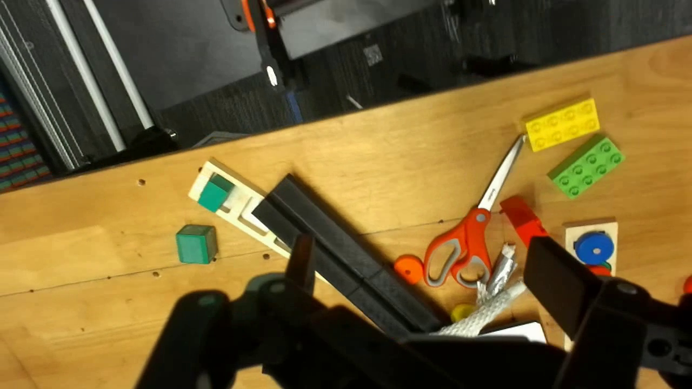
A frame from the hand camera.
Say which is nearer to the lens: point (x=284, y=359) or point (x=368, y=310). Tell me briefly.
Looks like point (x=284, y=359).

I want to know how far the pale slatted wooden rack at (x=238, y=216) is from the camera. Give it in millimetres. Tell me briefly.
About 495mm from the camera.

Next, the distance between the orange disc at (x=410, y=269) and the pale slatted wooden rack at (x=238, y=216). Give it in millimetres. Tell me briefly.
224mm or so.

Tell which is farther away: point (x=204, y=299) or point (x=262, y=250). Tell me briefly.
Point (x=262, y=250) is the more distant one.

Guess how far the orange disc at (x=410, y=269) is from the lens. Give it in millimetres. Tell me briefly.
It's 495mm away.

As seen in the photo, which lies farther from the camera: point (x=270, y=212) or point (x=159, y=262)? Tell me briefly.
Point (x=159, y=262) is the farther one.

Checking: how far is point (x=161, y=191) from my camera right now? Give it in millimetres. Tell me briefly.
It's roughly 499mm from the lens.

